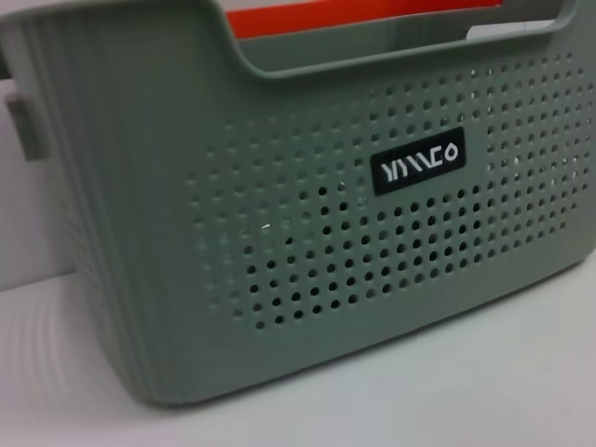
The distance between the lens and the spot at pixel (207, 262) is 0.261 m.
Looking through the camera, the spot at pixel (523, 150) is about 0.322 m away.
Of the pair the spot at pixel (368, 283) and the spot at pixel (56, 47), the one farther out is the spot at pixel (368, 283).
